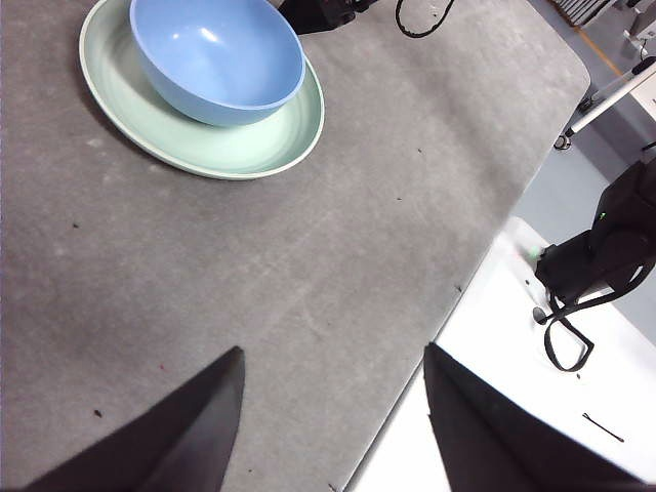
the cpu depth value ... Not in view
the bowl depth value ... 421 millimetres
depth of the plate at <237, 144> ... 397 millimetres
